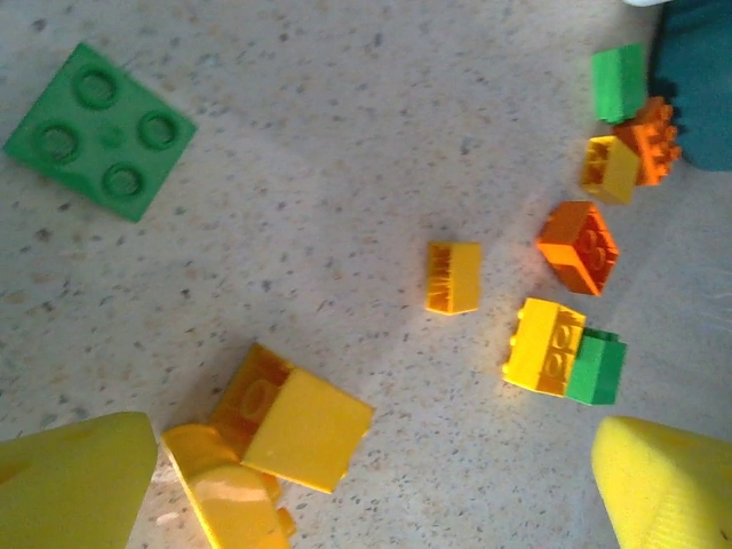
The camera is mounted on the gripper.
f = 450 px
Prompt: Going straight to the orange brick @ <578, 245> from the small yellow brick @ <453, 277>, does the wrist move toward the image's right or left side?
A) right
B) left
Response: A

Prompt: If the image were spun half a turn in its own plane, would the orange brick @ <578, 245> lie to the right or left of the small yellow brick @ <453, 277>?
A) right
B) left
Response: B

